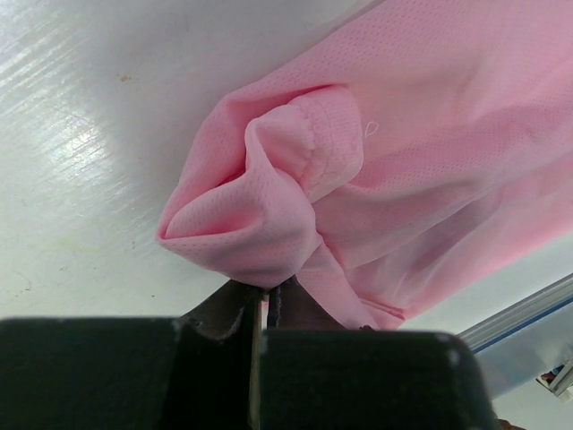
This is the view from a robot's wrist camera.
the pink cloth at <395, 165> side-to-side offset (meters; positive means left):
-0.049
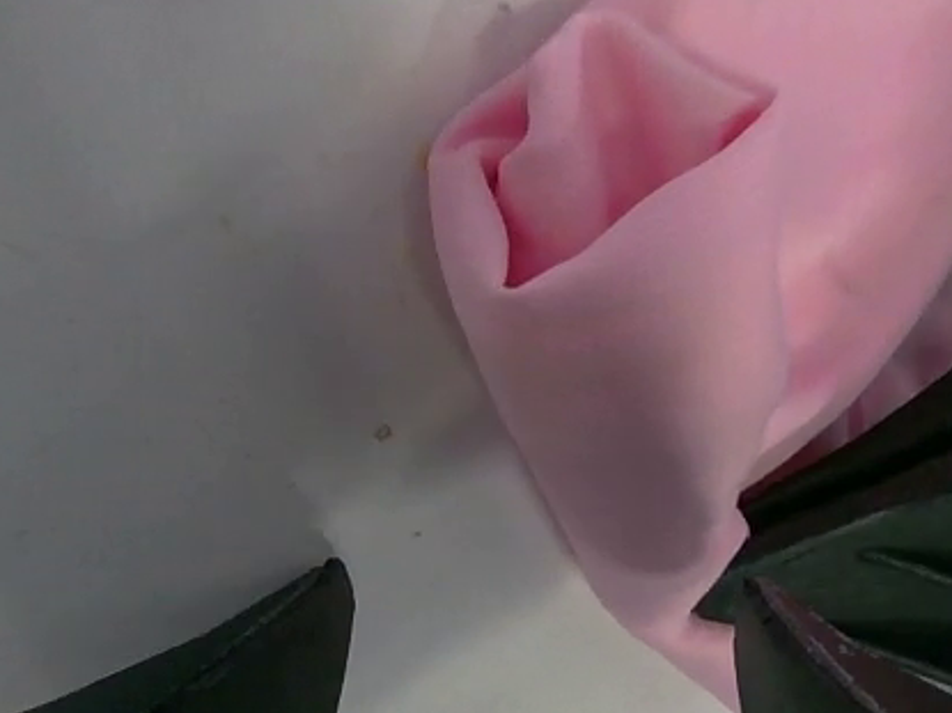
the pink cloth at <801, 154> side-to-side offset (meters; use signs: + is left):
-0.047
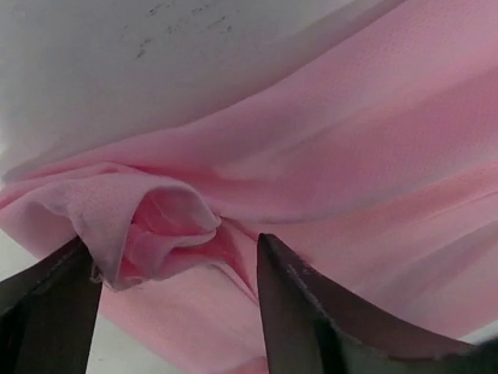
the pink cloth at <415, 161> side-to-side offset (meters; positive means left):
-0.078
